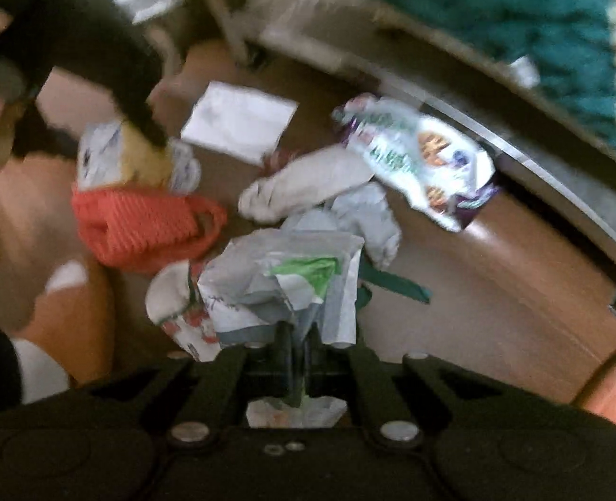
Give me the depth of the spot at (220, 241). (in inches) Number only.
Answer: 14.8
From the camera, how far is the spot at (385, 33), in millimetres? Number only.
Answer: 282
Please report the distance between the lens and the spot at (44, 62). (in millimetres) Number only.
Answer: 116
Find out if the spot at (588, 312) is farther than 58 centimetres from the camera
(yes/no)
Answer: no
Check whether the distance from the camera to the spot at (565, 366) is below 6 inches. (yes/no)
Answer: no
